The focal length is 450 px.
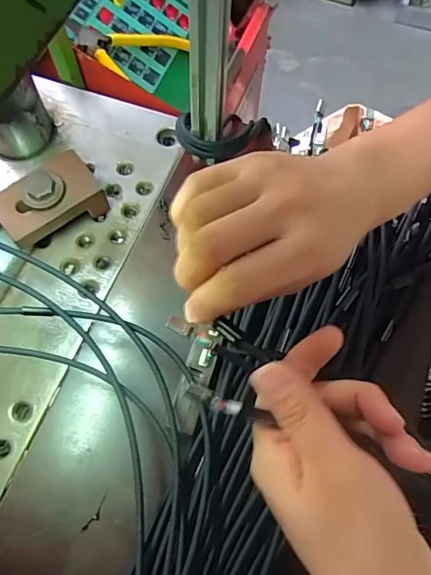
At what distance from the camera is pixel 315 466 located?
18.2 centimetres

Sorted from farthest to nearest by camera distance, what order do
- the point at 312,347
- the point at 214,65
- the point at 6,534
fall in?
the point at 214,65, the point at 6,534, the point at 312,347

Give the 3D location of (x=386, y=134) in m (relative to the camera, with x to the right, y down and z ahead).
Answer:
(0.097, -0.086, 0.264)

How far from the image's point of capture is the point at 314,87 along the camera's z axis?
1.699 m

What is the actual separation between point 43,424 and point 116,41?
1.239ft

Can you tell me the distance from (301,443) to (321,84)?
5.732ft

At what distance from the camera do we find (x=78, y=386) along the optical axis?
0.302m

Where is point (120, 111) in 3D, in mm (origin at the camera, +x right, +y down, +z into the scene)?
(-84, -155, 407)

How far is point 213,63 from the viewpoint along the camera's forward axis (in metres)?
0.315

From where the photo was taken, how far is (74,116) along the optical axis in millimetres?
404

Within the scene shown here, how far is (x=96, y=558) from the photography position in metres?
0.258

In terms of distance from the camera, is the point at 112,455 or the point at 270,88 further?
the point at 270,88

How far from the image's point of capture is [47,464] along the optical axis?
0.280m

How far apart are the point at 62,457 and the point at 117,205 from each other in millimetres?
193

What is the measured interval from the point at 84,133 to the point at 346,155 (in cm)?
23.8

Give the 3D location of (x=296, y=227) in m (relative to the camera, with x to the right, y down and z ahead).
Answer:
(0.037, -0.027, 0.207)

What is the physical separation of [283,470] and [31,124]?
32.4cm

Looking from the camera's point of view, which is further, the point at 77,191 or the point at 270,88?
the point at 270,88

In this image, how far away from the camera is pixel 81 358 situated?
0.313 meters

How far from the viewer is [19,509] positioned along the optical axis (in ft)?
0.882

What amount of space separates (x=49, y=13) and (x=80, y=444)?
9.19 inches

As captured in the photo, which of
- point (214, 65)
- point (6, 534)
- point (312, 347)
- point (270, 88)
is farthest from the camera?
point (270, 88)
